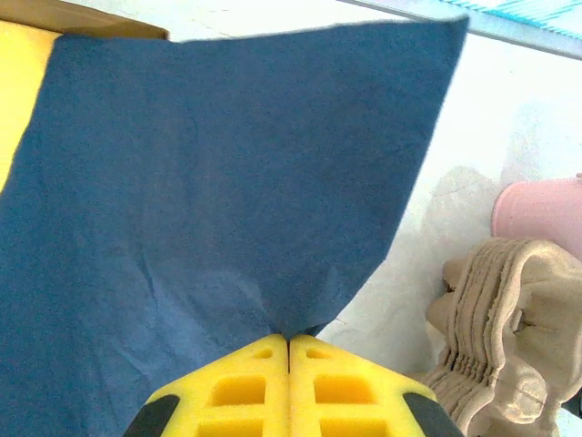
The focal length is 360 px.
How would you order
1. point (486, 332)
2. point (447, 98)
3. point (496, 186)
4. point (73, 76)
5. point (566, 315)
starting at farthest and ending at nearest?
point (496, 186) → point (447, 98) → point (566, 315) → point (486, 332) → point (73, 76)

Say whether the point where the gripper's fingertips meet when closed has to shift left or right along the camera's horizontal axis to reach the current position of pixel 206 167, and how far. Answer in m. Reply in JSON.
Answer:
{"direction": "left", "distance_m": 0.047}

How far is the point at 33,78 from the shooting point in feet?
0.59

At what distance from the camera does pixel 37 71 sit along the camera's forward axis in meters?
0.18

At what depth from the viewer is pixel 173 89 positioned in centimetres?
20.6

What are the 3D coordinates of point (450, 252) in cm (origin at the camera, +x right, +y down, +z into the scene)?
(15.2, 3.1, 32.9)

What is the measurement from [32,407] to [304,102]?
22.6cm

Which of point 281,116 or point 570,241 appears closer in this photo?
point 281,116

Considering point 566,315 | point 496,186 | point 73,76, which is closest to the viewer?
point 73,76

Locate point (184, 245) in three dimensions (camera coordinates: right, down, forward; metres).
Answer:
(-0.060, 0.015, 0.210)

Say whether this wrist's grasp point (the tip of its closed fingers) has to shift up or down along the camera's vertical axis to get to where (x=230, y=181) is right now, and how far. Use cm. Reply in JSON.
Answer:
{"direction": "up", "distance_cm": 5.7}

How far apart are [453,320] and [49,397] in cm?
26.5

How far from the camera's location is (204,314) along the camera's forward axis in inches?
8.27

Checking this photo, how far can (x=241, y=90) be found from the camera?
0.21 m

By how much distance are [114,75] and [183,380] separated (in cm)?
18.6

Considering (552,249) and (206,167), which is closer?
(206,167)

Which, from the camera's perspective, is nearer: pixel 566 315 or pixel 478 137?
pixel 566 315

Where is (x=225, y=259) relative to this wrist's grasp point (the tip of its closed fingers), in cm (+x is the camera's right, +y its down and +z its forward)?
(-3.6, -1.2, 11.6)

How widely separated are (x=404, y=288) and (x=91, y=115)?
26.4 centimetres

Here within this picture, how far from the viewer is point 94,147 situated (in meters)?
0.20

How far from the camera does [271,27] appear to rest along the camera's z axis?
26.3 centimetres

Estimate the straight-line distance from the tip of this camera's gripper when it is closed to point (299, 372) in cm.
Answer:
2.4

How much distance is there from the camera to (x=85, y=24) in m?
0.18

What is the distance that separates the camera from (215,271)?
0.21 m

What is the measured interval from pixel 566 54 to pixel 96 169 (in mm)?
509

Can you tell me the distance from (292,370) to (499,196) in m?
0.36

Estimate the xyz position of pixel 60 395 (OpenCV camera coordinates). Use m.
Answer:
(-0.125, 0.097, 0.195)
